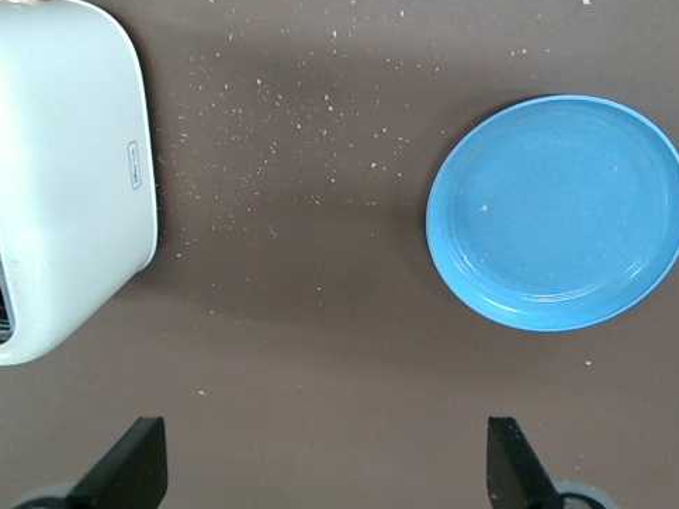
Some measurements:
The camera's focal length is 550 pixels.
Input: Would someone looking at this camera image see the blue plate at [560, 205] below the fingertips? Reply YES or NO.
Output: NO
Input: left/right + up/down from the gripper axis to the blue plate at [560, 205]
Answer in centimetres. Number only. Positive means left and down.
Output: [-16.6, -5.2]
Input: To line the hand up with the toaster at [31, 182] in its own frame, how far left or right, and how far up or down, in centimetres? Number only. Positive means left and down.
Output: [+17.9, -7.2]
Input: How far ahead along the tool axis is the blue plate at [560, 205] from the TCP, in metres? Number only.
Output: 0.274
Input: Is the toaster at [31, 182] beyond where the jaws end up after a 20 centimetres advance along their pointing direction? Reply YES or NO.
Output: NO
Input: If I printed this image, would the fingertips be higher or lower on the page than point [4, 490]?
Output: higher
